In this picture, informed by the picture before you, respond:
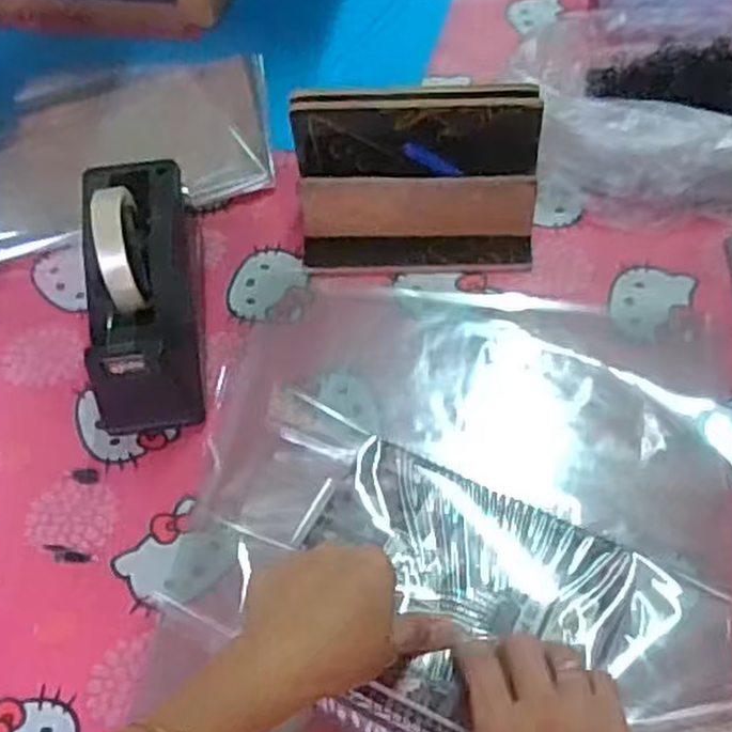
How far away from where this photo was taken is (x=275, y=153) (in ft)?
2.773

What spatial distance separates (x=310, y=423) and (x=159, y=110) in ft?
1.376

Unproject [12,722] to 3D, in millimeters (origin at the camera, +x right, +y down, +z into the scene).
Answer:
(-229, 232, 544)

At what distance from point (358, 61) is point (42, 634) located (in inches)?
25.30

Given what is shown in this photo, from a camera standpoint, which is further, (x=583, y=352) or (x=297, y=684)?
(x=583, y=352)

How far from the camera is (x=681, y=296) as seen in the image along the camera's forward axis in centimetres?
70.2

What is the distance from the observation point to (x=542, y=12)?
936mm

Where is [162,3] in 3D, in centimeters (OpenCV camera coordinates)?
(-21.4, -38.1, 93.6)

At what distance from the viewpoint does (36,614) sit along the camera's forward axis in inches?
22.99

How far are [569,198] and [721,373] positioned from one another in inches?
8.57

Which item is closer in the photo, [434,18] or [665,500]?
[665,500]

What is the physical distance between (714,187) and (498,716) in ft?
1.739

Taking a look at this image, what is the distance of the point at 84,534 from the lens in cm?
61.7

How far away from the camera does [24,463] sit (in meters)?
0.657

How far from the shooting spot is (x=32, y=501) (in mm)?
635

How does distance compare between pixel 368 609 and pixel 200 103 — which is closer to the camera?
pixel 368 609

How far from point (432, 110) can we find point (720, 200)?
0.268 meters

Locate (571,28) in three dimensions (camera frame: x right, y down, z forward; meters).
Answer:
(0.191, -0.312, 0.806)

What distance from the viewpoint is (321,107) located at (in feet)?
2.275

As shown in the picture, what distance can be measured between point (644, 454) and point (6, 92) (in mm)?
721

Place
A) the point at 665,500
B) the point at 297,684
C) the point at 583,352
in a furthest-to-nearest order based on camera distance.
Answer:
the point at 583,352
the point at 665,500
the point at 297,684

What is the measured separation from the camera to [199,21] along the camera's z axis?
952mm

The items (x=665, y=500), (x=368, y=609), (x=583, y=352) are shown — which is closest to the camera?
(x=368, y=609)
